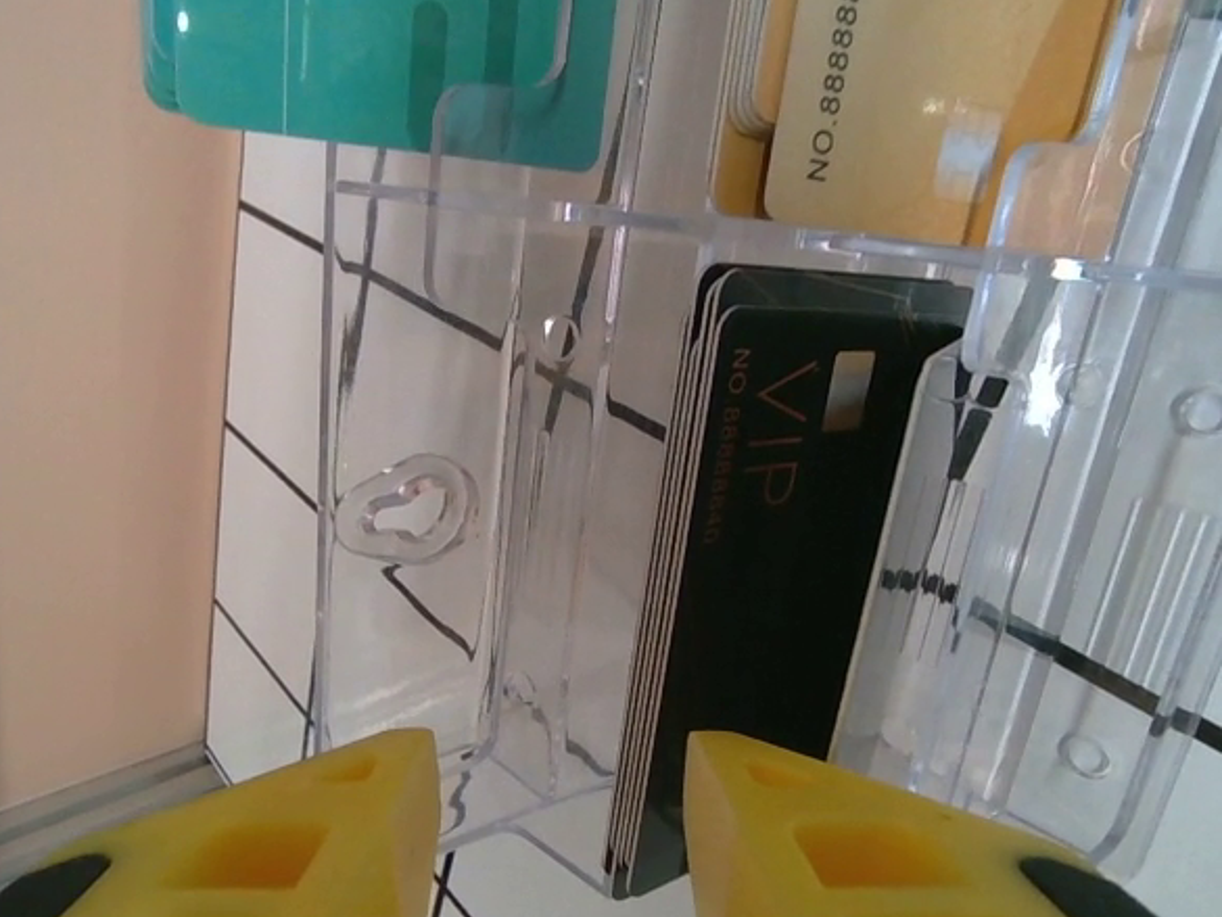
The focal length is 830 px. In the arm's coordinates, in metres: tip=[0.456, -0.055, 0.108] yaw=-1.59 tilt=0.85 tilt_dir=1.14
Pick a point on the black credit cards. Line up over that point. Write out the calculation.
Black credit cards: pixel (784, 569)
Going straight down, the gripper lands at: (706, 698)
Offset right in the picture: about 0.005 m
Offset up in the picture: about 0.017 m
Picture right, in the arm's axes = (cos(yaw), sin(yaw)) = (cos(-1.59), sin(-1.59)) = (-0.019, -1.000)
Picture up, in the arm's axes = (-sin(yaw), cos(yaw)) = (1.000, -0.019)
Move = offset right * picture right + offset up * picture up = 0.005 * (-0.019, -1.000) + 0.017 * (1.000, -0.019) = (0.017, -0.005) m
Target = tip + move = (0.456, -0.055) + (0.017, -0.005) = (0.473, -0.060) m
Length of the move = sqrt(0.017^2 + (-0.005)^2) = 0.018 m
Lined up before the move (within 0.02 m)? 0.018 < 0.02, so yes
